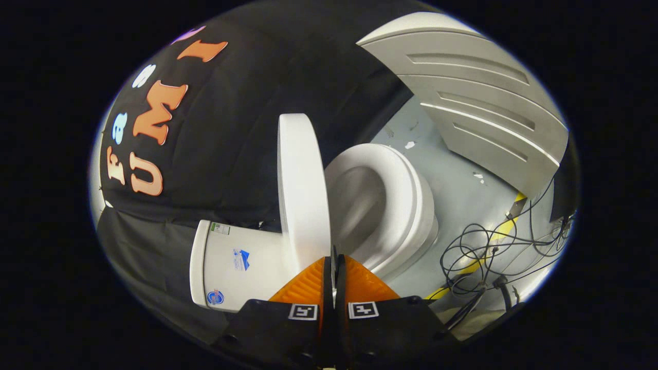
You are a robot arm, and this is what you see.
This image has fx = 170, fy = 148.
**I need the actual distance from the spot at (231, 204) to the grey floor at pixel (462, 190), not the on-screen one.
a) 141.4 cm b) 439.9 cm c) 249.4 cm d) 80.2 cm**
a

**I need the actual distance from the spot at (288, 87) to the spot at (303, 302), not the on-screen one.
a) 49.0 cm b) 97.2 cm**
b

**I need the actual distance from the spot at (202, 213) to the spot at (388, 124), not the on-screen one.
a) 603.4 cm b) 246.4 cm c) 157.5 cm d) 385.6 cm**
c

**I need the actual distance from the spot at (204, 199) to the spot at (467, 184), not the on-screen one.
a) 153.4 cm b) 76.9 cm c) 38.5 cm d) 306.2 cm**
a

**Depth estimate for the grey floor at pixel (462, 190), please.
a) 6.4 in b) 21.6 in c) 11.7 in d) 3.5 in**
b

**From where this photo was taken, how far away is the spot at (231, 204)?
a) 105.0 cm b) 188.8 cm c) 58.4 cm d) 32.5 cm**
a

